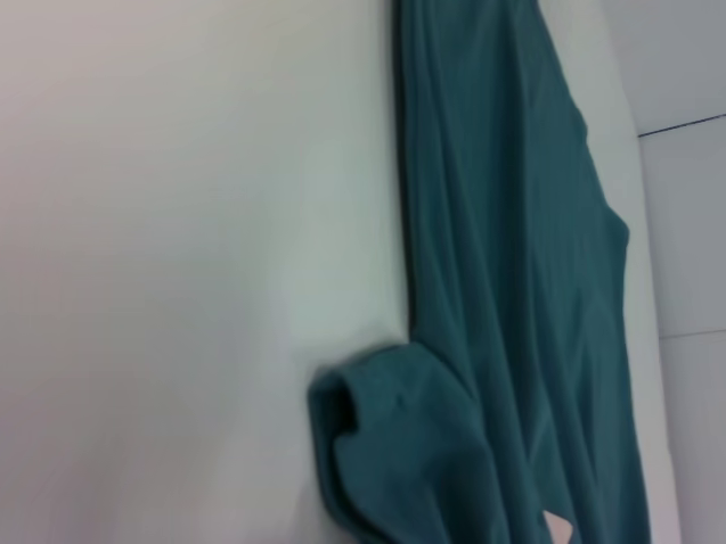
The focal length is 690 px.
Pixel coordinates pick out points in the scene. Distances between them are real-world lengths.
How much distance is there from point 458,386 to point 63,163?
155mm

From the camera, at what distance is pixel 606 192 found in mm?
782

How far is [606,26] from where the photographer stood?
1.027 metres

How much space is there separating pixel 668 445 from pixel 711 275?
26.7cm

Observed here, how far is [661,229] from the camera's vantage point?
1.113 metres

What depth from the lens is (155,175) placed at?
0.157 m

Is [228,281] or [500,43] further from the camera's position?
[500,43]

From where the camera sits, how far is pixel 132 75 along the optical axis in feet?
0.513

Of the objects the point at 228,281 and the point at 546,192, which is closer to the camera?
the point at 228,281

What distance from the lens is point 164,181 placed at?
0.159 m

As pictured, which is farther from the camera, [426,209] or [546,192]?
[546,192]

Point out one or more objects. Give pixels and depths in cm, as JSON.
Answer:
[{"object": "curled sleeve", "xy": [386, 443], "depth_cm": 21.9}]

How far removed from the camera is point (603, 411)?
1.803 ft

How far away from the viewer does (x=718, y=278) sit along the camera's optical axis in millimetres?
1029

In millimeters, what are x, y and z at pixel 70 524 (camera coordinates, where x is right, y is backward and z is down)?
(-52, -123, 45)

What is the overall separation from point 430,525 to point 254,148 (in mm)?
129

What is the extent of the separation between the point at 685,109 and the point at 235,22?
1.120 meters

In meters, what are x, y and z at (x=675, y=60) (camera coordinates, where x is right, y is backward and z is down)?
(0.474, -1.073, -0.322)
